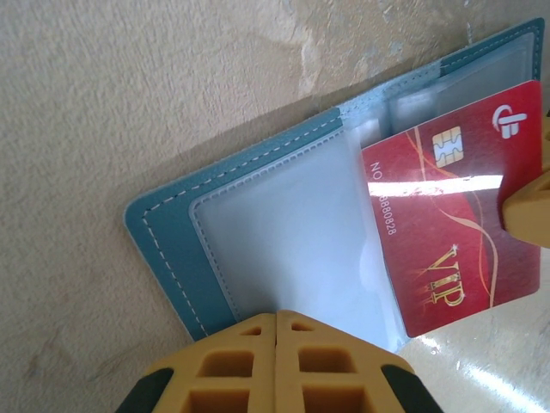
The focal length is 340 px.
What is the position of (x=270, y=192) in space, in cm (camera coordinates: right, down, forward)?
(0.0, -0.3, 8.5)

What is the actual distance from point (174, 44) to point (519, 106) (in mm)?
96

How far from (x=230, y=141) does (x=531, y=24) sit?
122mm

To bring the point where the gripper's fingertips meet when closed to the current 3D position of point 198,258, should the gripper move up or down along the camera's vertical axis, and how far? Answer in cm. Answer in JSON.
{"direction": "up", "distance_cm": 2.1}

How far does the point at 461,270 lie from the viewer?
0.391 feet

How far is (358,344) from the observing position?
0.235ft

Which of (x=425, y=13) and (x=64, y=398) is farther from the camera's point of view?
(x=425, y=13)

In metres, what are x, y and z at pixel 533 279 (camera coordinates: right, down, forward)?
(0.099, 0.028, 0.125)

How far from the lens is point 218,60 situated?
73 mm

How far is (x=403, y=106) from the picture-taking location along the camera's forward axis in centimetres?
10.2

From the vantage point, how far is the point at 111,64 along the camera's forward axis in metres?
0.063

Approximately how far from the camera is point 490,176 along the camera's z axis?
0.104 metres

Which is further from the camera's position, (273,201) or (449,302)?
(449,302)

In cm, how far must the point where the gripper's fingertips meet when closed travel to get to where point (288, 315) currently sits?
0.9

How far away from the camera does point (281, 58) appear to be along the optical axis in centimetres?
8.0

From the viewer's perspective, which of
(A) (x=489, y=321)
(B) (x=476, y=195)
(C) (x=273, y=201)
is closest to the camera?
(C) (x=273, y=201)

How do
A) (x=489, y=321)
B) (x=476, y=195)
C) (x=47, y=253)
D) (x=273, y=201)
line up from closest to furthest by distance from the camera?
(x=47, y=253) → (x=273, y=201) → (x=476, y=195) → (x=489, y=321)

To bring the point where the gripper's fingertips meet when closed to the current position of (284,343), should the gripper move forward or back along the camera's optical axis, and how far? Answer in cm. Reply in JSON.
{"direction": "back", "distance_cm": 2.1}

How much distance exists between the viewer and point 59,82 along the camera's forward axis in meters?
0.059

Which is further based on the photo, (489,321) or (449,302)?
(489,321)

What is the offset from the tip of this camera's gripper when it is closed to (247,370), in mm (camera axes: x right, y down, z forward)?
(-6, 3, -20)

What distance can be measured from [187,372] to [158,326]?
2.1 centimetres

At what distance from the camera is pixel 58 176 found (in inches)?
2.47

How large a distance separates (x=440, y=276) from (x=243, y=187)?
0.271ft

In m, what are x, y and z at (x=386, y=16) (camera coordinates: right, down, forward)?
(0.032, -0.053, 0.093)

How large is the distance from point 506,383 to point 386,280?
18.4 centimetres
